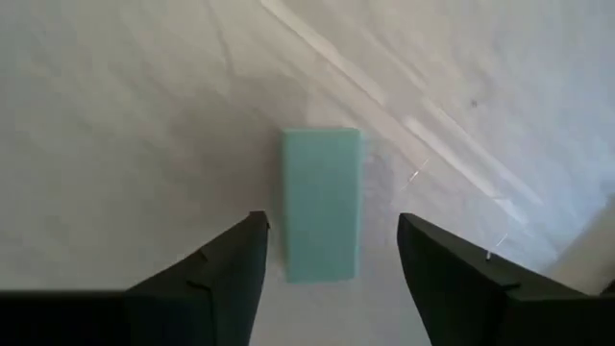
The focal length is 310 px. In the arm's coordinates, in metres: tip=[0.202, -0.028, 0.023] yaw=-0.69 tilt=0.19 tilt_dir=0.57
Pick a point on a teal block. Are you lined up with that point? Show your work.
Teal block: at (323, 153)
Where the gripper would land: (331, 208)
Error right in the picture: about -0.003 m
Error up in the picture: about 0.023 m
Picture right, in the arm's axes = (cos(yaw), sin(yaw)) = (cos(-0.69), sin(-0.69)) = (0.771, -0.637)
Picture up, in the arm's axes = (-sin(yaw), cos(yaw)) = (0.637, 0.771)
Move = error right * picture right + error up * picture up = -0.003 * (0.771, -0.637) + 0.023 * (0.637, 0.771) = (0.012, 0.020) m
New position = tip + move = (0.202, -0.028) + (0.012, 0.020) = (0.214, -0.008) m
Distance to move = sqrt(0.012^2 + 0.020^2) = 0.023 m
Lined up (within 0.02 m)? 0.023 >= 0.02, so no
